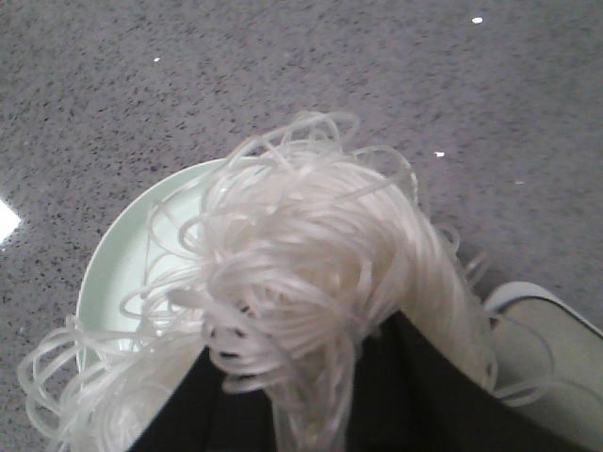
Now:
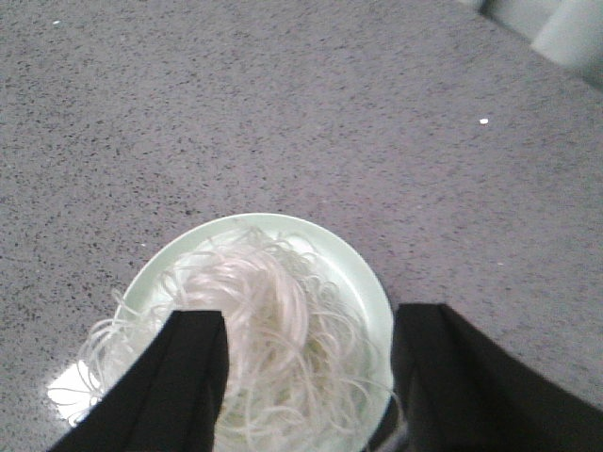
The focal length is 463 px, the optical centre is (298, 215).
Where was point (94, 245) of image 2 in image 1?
[58, 216]
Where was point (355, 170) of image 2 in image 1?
[334, 97]
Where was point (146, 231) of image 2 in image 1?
[111, 194]
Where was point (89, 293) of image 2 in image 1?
[58, 268]
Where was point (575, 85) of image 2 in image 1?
out of view
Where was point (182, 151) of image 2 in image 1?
[141, 103]
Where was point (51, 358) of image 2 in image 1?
[26, 338]
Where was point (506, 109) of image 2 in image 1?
[505, 2]
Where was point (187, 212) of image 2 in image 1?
[153, 168]
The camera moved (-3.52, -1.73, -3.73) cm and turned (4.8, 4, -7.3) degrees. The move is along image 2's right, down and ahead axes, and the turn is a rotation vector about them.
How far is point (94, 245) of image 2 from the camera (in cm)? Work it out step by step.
Same point in image 1: (58, 216)
Lens distortion: small
Without the rotation = (58, 216) rotated by (-4.8, -4, 7.3) degrees = (15, 222)
Parallax in x = 15 - 94 = -79 px
Pixels from centre = 15 - 298 = -283 px
Depth = (focal length * move right - pixels from centre * move ahead) / parallax = (463 * (-3.52) - (-283) * (-3.73)) / (-79) = (-1629.76 - 1055.59) / (-79) = -2685.35 / (-79) = 34.0 cm
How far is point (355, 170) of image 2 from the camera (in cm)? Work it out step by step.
Same point in image 1: (334, 97)
Lens distortion: small
Without the rotation = (334, 97) rotated by (-4.8, -4, 7.3) degrees = (313, 141)
Parallax in x = 313 - 355 = -42 px
Pixels from centre = 313 - 298 = 15 px
Depth = (focal length * move right - pixels from centre * move ahead) / parallax = (463 * (-3.52) - 15 * (-3.73)) / (-42) = (-1629.76 - (-55.95)) / (-42) = -1573.81 / (-42) = 37.5 cm
